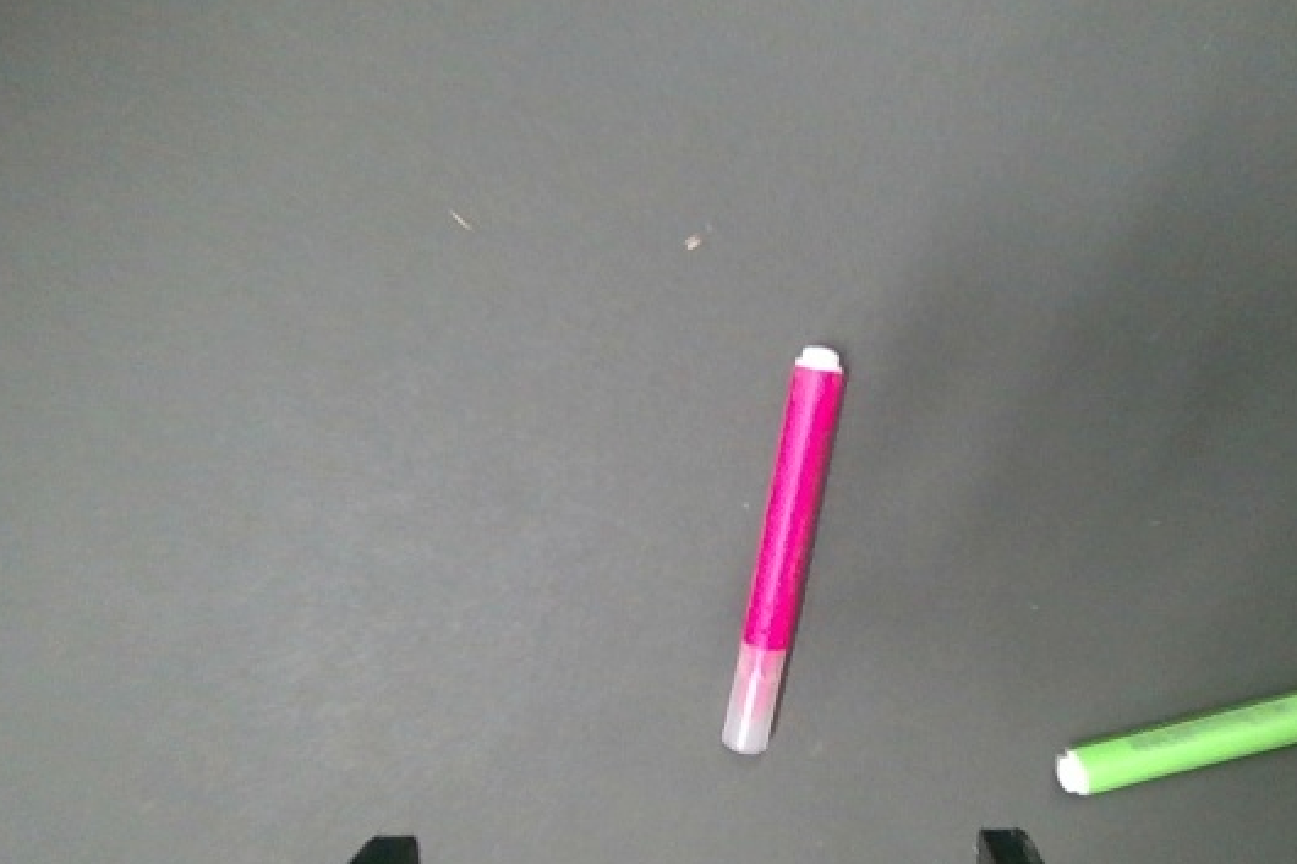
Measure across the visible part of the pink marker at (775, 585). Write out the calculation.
Real size ≈ 13.7 cm
Opposite edges: (742, 753), (824, 348)
Apparent size = √((824 − 742)² + (753 − 348)²) = 413 px
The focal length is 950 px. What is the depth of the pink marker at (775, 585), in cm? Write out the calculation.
Distance = focal length × real size / apparent size = 950 × 13.7 / 413 = 31.5 cm
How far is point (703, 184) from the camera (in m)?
0.30
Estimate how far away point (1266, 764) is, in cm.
33.0
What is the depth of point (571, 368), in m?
0.31
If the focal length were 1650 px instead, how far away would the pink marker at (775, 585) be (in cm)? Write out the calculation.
Distance = focal length × real size / apparent size = 1650 × 13.7 / 413 = 54.7 cm
